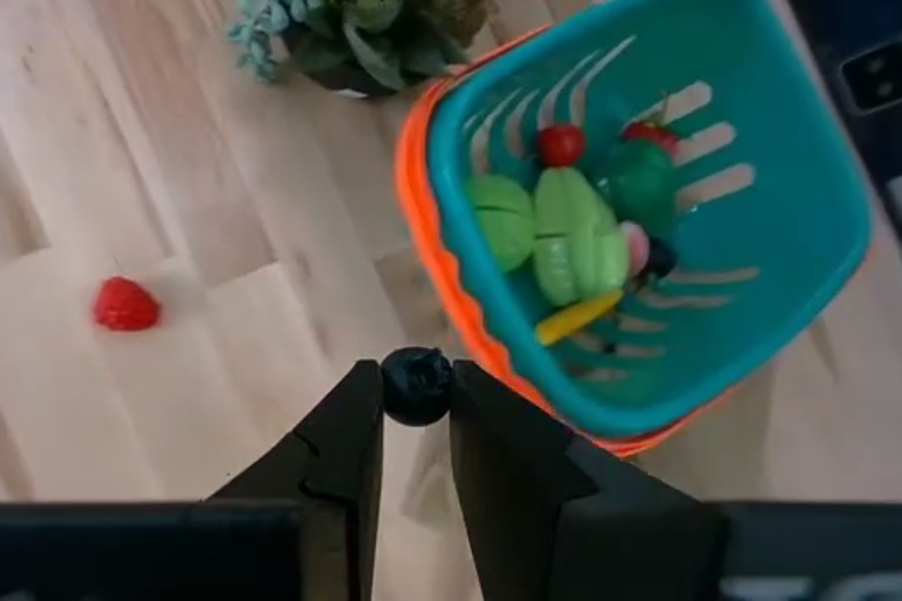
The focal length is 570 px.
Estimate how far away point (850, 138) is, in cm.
43.2
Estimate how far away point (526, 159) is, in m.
0.325
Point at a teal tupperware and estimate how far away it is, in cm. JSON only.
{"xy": [787, 201], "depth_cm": 30.7}
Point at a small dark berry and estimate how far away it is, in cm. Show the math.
Pixel: (418, 387)
Edges: (416, 347), (416, 425)
Size in the image = 425 − 347 = 78 px
Real size ≈ 1.4 cm
Depth = focal length × real size ÷ size in the image = 570 × 1.4 ÷ 78 = 10.2 cm
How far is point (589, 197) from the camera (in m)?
0.293
